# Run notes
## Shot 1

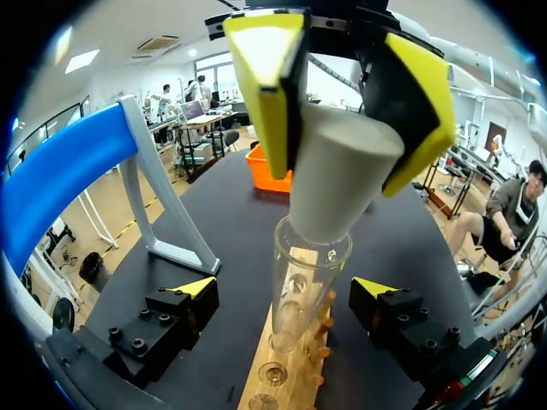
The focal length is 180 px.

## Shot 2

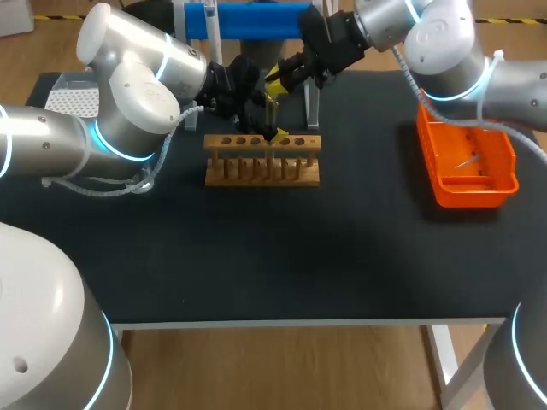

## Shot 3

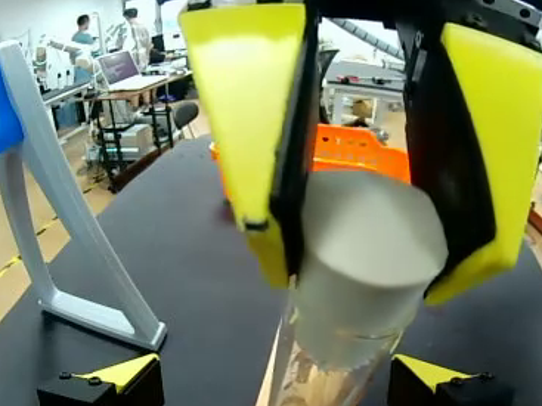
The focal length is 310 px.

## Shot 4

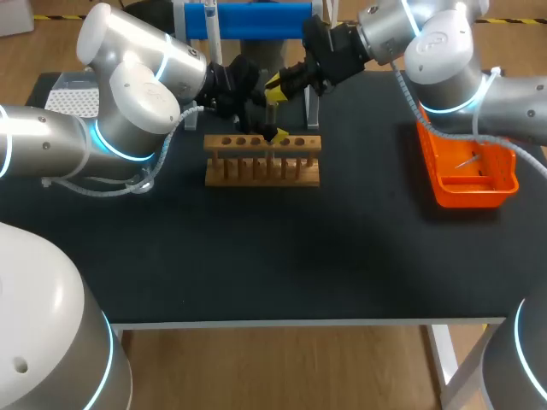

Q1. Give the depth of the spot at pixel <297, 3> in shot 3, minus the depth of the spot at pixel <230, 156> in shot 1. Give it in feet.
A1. -1.9 feet.

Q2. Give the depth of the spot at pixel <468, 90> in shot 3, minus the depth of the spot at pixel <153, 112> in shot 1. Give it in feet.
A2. -7.1 feet.

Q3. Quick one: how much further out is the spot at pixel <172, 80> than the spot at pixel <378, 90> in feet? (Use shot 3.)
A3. About 1.4 feet.

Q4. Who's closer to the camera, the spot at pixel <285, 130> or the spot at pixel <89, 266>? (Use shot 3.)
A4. The spot at pixel <285, 130>.

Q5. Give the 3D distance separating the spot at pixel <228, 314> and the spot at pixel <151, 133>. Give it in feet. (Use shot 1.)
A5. About 9.7 feet.

